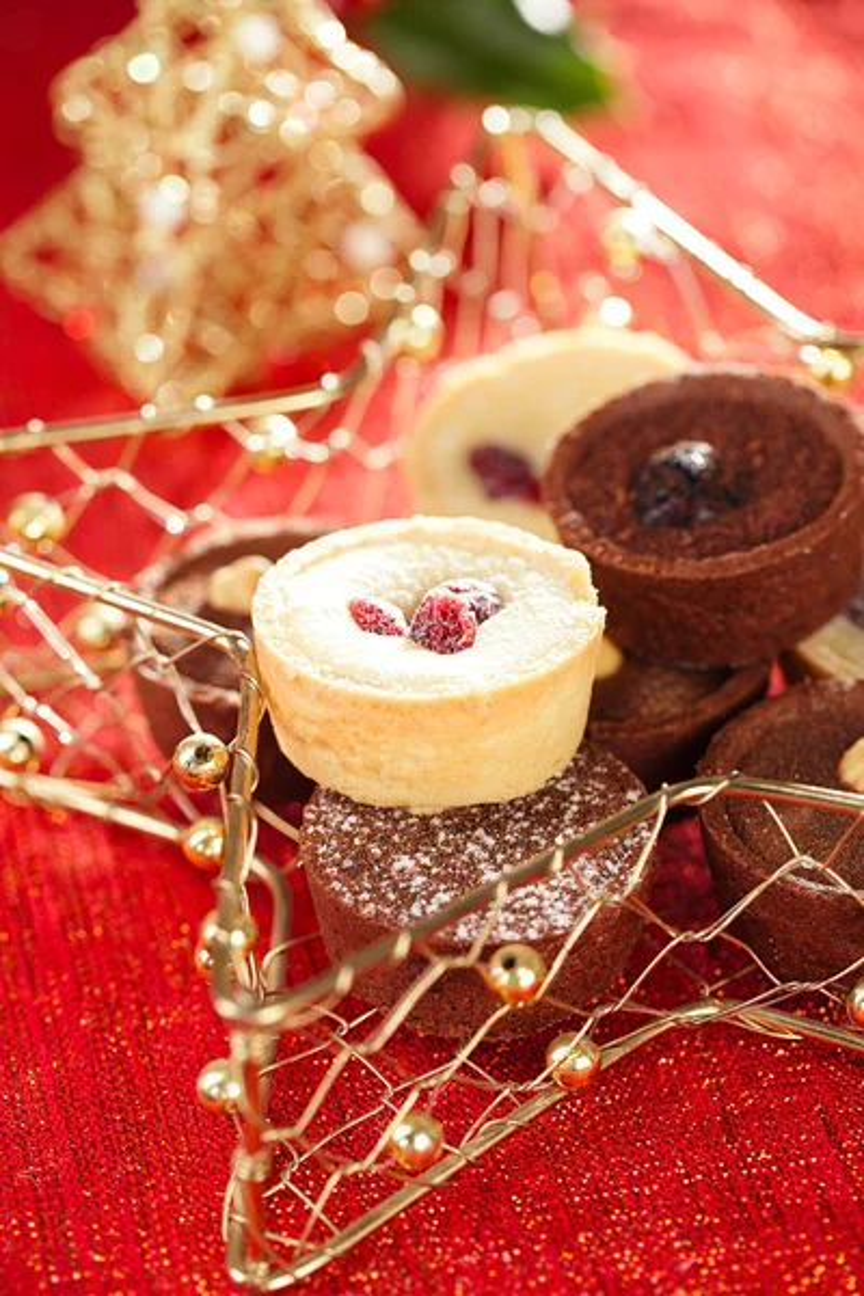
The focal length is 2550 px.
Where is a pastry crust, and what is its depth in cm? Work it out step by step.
Pixel: (417, 690)
Edge pixels: (262, 664), (590, 668)
Apparent size = √((590 − 262)² + (668 − 664)²) = 328 px
True size ≈ 4.9 cm
Depth = focal length × true size ÷ apparent size = 2550 × 4.9 ÷ 328 = 38.1 cm
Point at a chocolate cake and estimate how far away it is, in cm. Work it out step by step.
Pixel: (461, 860)
Edge pixels: (314, 899), (646, 878)
Apparent size = √((646 − 314)² + (899 − 878)²) = 333 px
True size ≈ 4.9 cm
Depth = focal length × true size ÷ apparent size = 2550 × 4.9 ÷ 333 = 37.5 cm
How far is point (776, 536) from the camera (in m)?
0.413
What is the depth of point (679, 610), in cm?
41.0
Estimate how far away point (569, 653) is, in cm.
37.6
